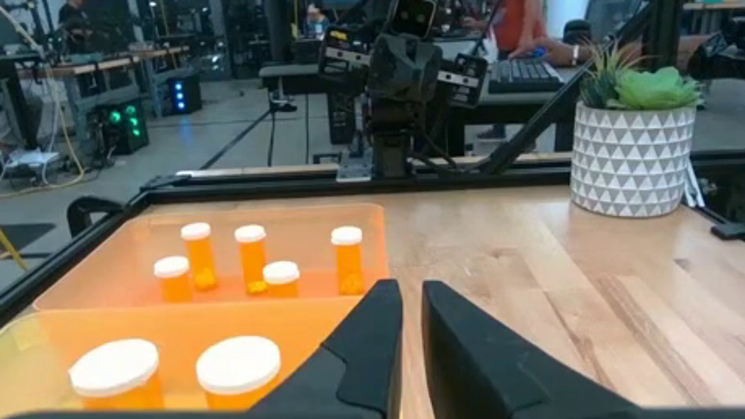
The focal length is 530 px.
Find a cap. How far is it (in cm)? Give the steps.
Location: (239, 364)
Opposite edges: (197, 365), (279, 365)
Span in the image = 279 - 197 = 82 px
Real span ≈ 4.4 cm
Distance = focal length * real span / span in the image = 530 * 4.4 / 82 = 28.4 cm
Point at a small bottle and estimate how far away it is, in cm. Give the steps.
Location: (195, 233)
Opposite edges: (194, 223), (203, 289)
Span in the image = sqrt((203 - 194)^2 + (289 - 223)^2) = 67 px
Real span ≈ 6.6 cm
Distance = focal length * real span / span in the image = 530 * 6.6 / 67 = 52.2 cm
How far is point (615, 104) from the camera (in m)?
0.599
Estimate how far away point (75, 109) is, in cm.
404.5
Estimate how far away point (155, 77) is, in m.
5.094
